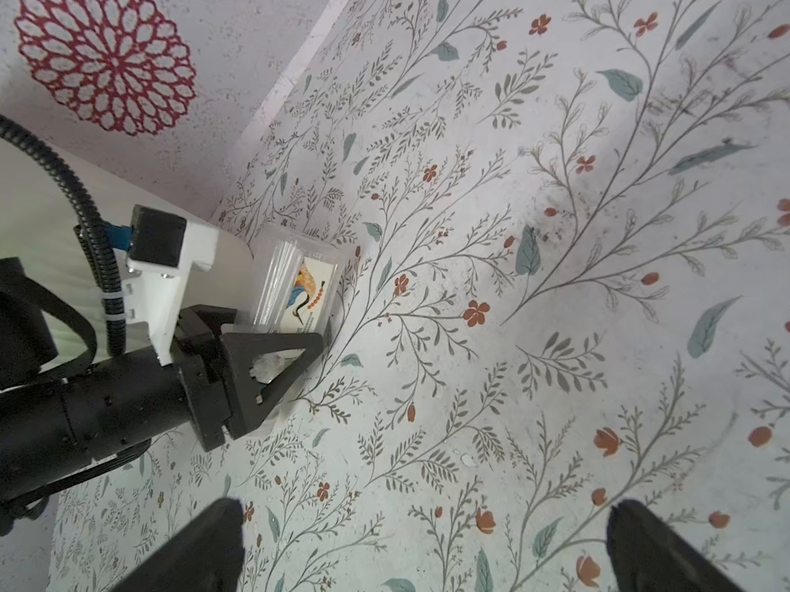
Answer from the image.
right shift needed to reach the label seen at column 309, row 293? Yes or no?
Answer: no
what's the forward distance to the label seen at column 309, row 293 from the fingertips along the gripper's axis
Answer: 9.5 in.
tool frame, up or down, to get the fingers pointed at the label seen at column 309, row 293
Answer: Down.
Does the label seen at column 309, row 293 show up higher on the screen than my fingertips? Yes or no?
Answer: Yes.
